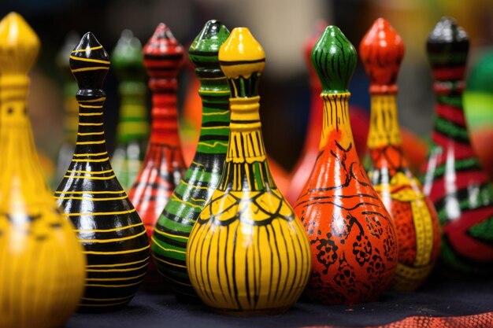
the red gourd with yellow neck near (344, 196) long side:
20.1cm
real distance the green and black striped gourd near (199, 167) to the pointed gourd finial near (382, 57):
17.5cm
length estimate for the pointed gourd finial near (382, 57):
6.0cm
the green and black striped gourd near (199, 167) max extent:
20.4cm
